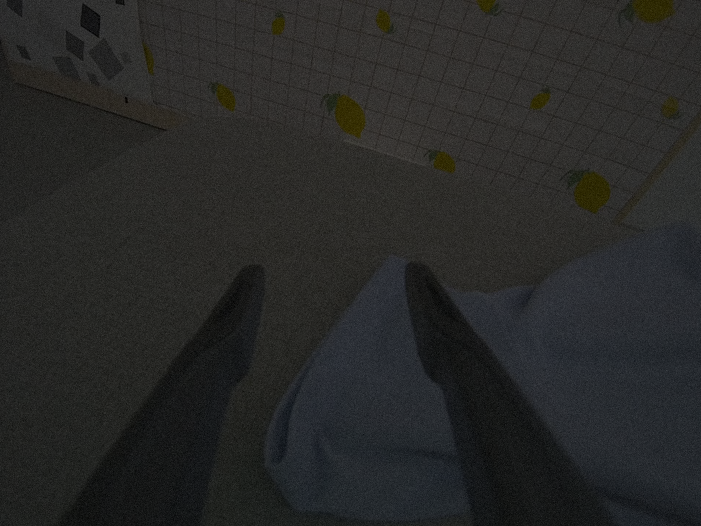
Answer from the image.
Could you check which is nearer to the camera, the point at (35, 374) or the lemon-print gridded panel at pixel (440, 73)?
The point at (35, 374).

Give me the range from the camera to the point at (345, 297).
8.4 inches.

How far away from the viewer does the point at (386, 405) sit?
6.7 inches.

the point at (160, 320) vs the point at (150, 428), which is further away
The point at (160, 320).

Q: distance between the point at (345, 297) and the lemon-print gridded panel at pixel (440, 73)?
28.4 inches.

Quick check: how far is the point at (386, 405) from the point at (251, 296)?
4.2 inches.

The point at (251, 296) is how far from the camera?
3.7 inches.

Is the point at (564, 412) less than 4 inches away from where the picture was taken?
No.

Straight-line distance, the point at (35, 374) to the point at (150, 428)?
5.7 inches.

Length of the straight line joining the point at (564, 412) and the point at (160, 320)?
8.3 inches.

